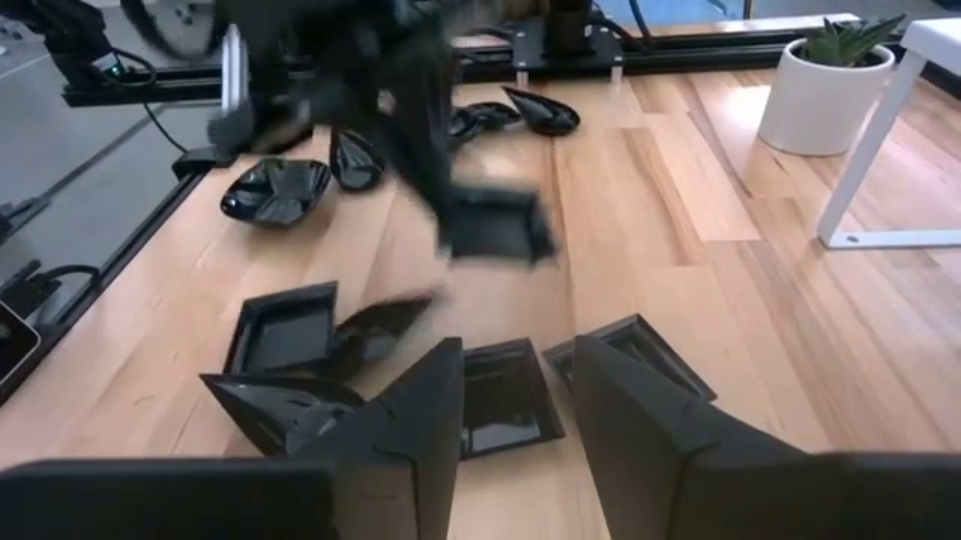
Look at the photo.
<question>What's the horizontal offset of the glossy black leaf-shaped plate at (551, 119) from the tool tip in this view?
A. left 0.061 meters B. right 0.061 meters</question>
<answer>B. right 0.061 meters</answer>
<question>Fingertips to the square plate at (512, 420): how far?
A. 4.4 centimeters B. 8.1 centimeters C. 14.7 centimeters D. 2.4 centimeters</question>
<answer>C. 14.7 centimeters</answer>
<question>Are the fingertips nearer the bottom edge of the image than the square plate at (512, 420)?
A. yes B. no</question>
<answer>B. no</answer>
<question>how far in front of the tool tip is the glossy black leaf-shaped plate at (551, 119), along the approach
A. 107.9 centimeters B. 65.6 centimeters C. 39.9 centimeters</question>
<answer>C. 39.9 centimeters</answer>
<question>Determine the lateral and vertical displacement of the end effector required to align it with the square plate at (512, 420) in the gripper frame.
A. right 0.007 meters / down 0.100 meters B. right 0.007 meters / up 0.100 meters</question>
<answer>A. right 0.007 meters / down 0.100 meters</answer>
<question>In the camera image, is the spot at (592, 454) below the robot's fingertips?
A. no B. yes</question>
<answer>B. yes</answer>
